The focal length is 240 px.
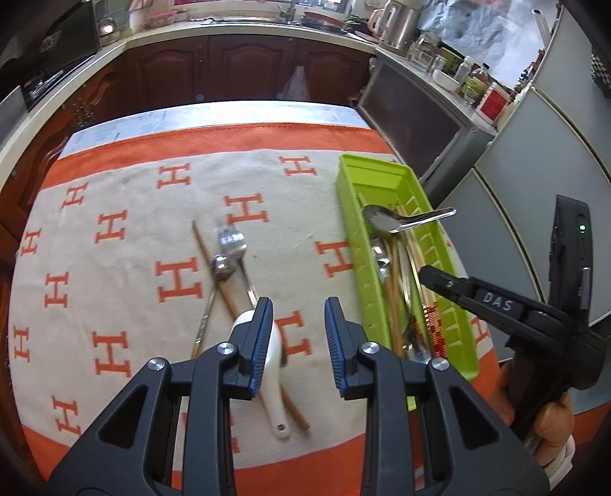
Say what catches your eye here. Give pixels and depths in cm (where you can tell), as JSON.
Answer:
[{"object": "small steel spoon", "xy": [223, 266], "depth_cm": 21.7}, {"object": "fork", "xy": [233, 243], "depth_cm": 22.0}, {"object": "grey fridge", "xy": [535, 172]}, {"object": "green utensil tray", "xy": [349, 214], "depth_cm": 26.3}, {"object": "white ceramic spoon", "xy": [273, 385], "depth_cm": 16.4}, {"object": "large steel spoon", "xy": [386, 221], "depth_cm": 27.2}]

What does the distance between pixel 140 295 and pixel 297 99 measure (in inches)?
39.76

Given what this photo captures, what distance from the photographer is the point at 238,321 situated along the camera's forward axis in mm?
190

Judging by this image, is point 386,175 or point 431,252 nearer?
point 431,252

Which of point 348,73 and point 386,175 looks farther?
point 348,73

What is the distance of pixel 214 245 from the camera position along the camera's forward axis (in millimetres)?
234

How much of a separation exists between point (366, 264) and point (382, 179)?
0.545 ft

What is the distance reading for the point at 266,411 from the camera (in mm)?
159

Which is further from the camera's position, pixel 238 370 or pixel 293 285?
pixel 293 285

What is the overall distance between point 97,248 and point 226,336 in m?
0.18

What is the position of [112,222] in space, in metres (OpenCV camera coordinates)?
(-0.227, -0.020, 0.217)

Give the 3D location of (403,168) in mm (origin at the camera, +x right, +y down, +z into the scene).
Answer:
(154, -105, 310)

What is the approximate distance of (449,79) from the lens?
21.74 inches

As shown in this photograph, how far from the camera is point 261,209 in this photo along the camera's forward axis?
27.1 centimetres

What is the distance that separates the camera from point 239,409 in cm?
15.6

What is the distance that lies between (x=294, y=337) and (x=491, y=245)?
23.81 inches

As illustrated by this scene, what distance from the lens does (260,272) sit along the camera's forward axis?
0.23 meters

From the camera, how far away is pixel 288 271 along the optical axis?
0.775 feet
